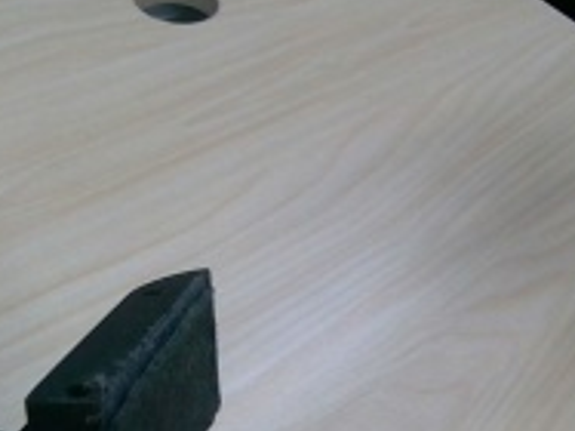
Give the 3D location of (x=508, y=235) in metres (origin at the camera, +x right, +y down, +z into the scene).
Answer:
(0.113, 0.010, 0.330)

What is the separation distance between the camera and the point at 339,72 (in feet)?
1.317

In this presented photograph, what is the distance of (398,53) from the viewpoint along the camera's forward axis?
16.63 inches

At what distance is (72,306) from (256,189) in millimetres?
101

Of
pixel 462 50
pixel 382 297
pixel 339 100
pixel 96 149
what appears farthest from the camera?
pixel 462 50

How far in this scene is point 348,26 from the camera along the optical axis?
43.4 centimetres

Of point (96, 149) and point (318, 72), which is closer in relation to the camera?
point (96, 149)

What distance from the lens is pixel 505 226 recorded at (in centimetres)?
33.5

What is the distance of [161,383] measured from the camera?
0.079 m

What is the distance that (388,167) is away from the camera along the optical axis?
1.154ft

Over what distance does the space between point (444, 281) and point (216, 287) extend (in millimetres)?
104

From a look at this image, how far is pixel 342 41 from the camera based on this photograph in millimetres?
423

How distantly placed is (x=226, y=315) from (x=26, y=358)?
0.074 m

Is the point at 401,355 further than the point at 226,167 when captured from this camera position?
No

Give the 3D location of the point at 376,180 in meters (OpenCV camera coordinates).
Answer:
(0.047, -0.018, 0.344)

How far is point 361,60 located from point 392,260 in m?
0.155

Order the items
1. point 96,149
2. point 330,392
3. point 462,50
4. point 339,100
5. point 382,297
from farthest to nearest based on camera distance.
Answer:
point 462,50
point 339,100
point 96,149
point 382,297
point 330,392

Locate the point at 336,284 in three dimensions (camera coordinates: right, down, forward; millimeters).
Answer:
(22, 31, 296)

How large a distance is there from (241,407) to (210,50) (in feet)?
0.724

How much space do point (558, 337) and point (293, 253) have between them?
0.419ft

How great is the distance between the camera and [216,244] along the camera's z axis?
303mm

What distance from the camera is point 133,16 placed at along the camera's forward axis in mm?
407

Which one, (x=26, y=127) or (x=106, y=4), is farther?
(x=106, y=4)
